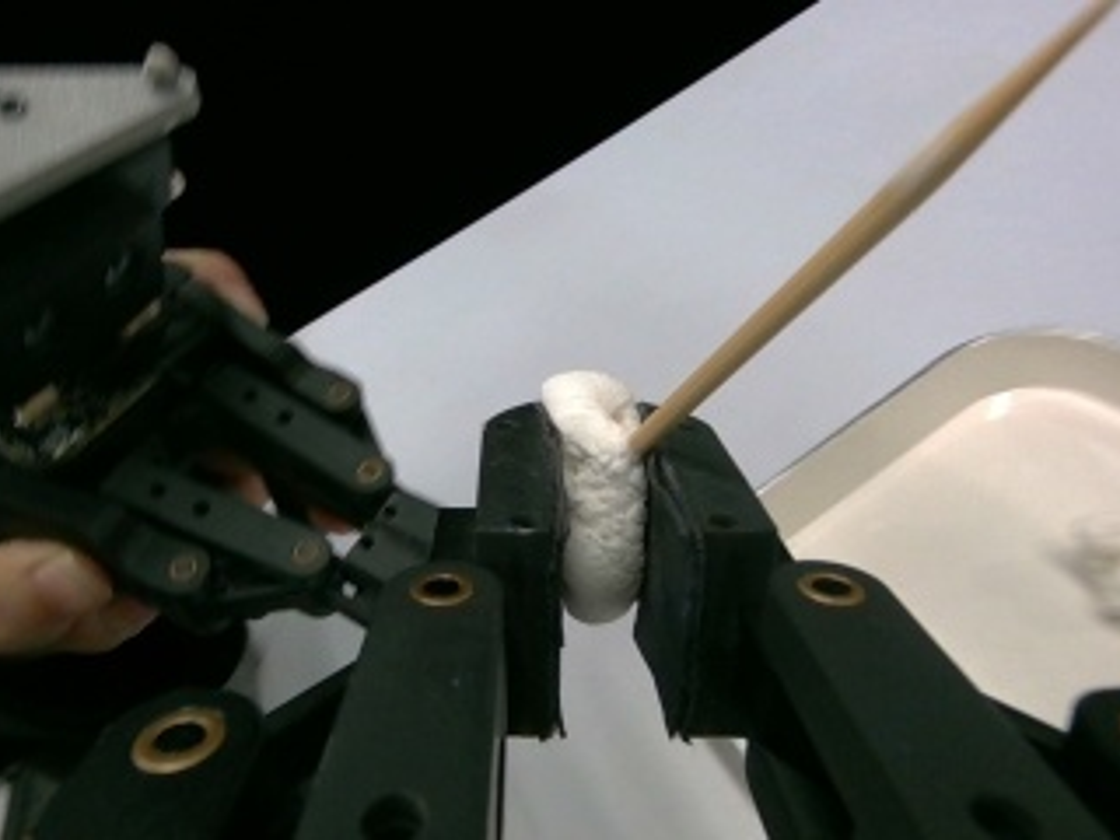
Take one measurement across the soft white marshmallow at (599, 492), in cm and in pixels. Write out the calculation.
True size ≈ 3.3 cm
Edges: (587, 373), (613, 617)
Apparent size = √((613 - 587)² + (617 - 373)²) = 245 px
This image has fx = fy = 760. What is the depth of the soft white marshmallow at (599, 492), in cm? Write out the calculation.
Depth = focal length × true size / apparent size = 760 × 3.3 / 245 = 10.2 cm
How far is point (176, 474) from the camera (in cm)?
15.7
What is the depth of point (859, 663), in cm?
5.9
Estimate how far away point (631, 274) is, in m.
0.374
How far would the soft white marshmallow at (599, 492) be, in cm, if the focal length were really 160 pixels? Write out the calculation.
Depth = focal length × true size / apparent size = 160 × 3.3 / 245 = 2.2 cm
